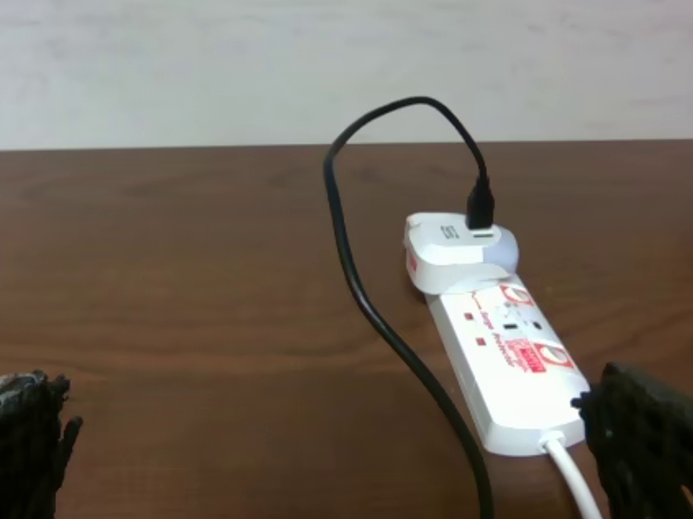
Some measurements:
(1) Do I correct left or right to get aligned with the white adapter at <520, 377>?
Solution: Right
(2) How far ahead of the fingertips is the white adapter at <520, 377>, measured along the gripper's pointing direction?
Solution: 157 millimetres
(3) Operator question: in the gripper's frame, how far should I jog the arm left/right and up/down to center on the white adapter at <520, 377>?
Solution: Right: 111 millimetres; down: 123 millimetres
